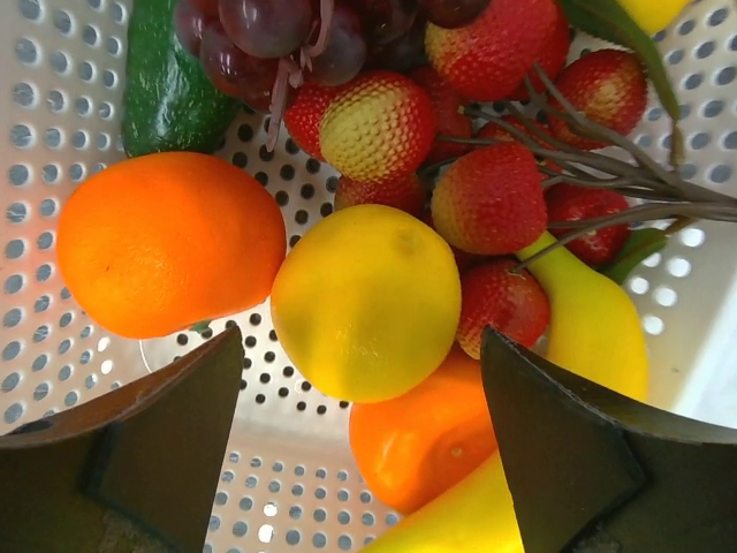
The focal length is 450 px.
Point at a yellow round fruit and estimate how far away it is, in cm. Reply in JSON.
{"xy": [366, 288], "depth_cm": 12.5}
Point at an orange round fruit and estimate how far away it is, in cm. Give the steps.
Position in the image: (173, 241)
Edges: (61, 274), (276, 206)
Size in pixels = √((276 − 61)² + (274 − 206)²) = 225 px
Actual size ≈ 7.0 cm
Distance from the camera = focal length × actual size / size in pixels = 450 × 7.0 / 225 = 14.0 cm
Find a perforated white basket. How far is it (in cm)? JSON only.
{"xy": [293, 494], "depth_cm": 20.8}
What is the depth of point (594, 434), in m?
0.074
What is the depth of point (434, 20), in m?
0.120
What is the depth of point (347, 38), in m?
0.109
